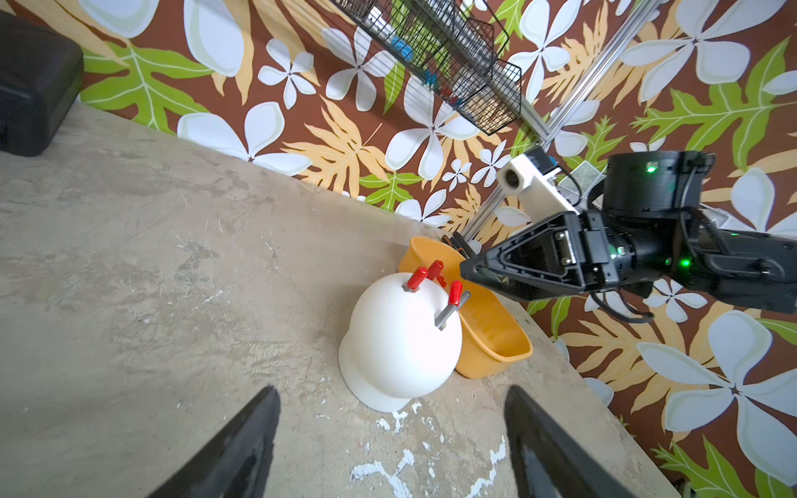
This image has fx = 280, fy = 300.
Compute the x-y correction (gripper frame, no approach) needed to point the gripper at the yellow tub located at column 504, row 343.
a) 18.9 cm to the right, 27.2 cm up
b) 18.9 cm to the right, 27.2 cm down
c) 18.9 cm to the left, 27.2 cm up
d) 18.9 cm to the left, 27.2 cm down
b) 18.9 cm to the right, 27.2 cm down
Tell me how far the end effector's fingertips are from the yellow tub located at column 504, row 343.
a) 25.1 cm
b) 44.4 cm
b) 44.4 cm
